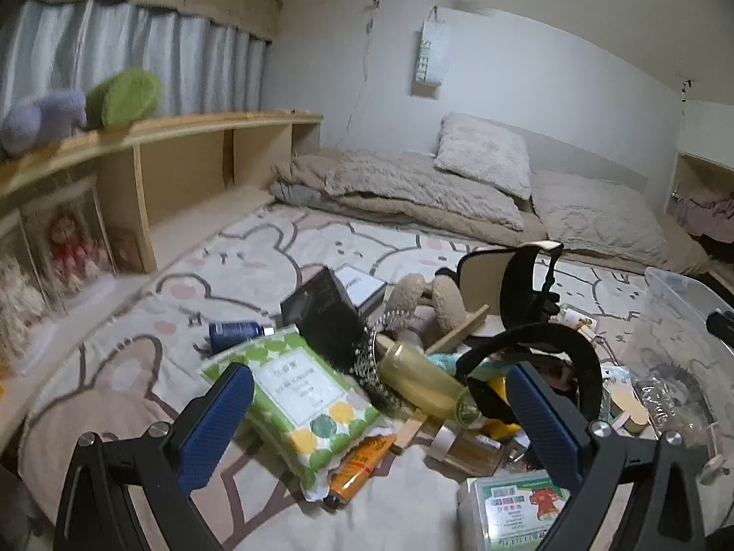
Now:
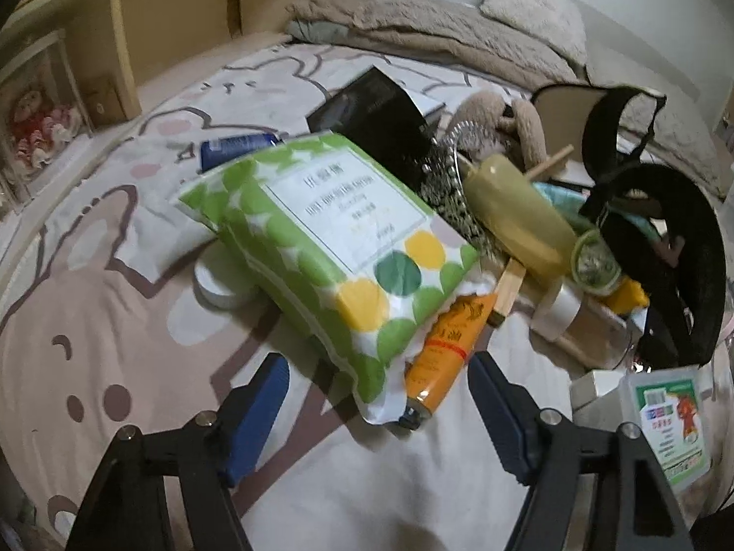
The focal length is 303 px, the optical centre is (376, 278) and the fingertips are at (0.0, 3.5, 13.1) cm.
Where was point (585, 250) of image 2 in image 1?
[463, 402]
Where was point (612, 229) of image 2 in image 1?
[473, 390]
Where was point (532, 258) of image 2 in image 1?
[432, 408]
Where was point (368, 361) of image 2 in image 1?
[305, 469]
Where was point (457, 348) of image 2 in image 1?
[364, 467]
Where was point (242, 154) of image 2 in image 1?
[238, 343]
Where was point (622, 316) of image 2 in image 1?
[500, 439]
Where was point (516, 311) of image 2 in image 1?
[416, 443]
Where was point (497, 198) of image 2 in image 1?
[399, 373]
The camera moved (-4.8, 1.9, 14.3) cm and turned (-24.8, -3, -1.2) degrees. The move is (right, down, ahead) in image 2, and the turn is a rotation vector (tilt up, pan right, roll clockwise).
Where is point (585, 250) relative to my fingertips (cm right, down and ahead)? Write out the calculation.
Match in image 1: (463, 402)
Lens distortion: too large to triangulate
Estimated depth ≈ 19.0 cm
Right of the camera ≈ 16.0 cm
Down from the camera ≈ -2.2 cm
From the fingertips = (right, down, depth) - fingertips = (16.0, -2.2, 19.0) - (0.0, 3.5, 13.1) = (16.0, -5.7, 5.9) cm
Between the fingers? no
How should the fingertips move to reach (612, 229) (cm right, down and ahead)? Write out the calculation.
Match in image 1: (473, 390)
Lens distortion: too large to triangulate
Estimated depth ≈ 15.7 cm
Right of the camera ≈ 16.0 cm
Down from the camera ≈ -3.3 cm
From the fingertips = (right, down, depth) - fingertips = (16.0, -3.3, 15.7) - (0.0, 3.5, 13.1) = (16.0, -6.8, 2.6) cm
Between the fingers? no
